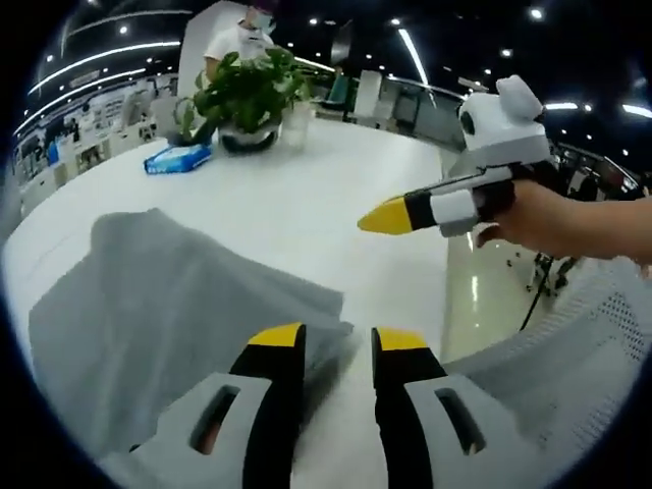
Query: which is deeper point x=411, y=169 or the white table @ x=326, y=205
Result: point x=411, y=169
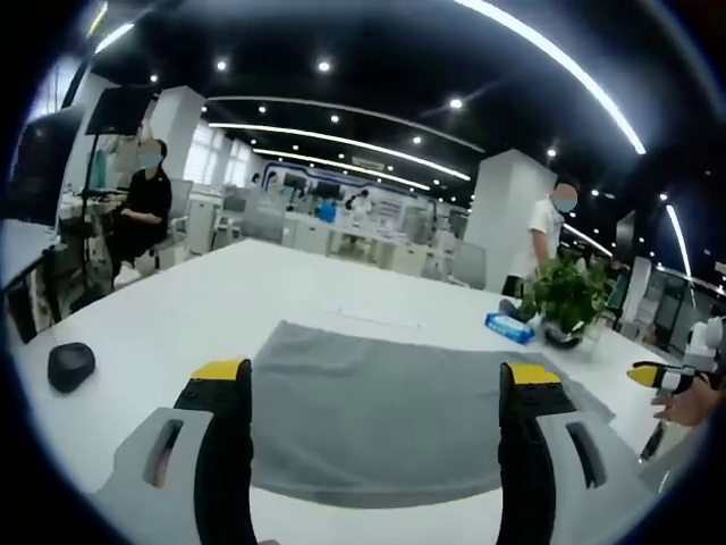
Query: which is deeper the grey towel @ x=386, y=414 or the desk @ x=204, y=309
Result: the desk
